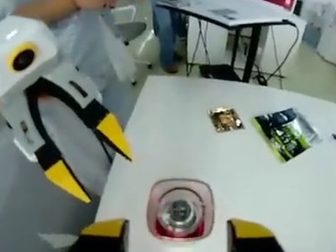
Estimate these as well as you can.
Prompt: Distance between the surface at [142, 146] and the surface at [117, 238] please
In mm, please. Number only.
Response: 256

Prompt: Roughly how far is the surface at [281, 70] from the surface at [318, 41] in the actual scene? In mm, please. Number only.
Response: 2272

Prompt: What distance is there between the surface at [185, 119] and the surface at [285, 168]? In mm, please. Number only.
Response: 219

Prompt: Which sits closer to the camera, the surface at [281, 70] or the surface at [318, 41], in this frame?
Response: surface at [281, 70]

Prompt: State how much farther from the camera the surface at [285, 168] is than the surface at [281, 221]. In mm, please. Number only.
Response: 62

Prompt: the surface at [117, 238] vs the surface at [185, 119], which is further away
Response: surface at [185, 119]

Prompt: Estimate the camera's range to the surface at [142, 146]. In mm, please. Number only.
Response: 330

